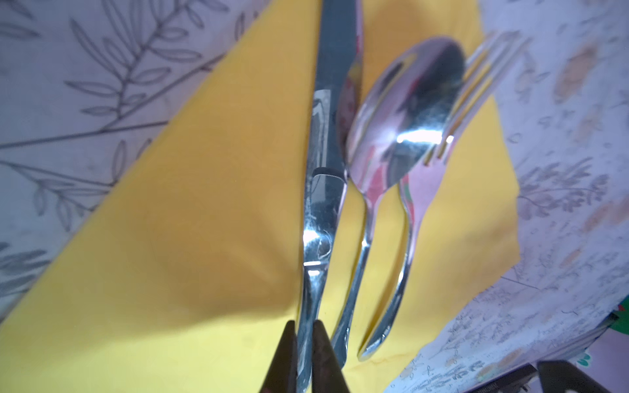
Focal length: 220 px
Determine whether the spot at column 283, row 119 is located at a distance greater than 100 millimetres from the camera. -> No
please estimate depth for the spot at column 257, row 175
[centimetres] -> ~6.8 centimetres
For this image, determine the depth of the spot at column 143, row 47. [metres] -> ~0.050 metres
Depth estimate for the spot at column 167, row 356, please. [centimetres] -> ~9.0 centimetres
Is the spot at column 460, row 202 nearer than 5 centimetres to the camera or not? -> No
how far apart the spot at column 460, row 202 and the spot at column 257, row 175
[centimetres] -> ~9.8 centimetres
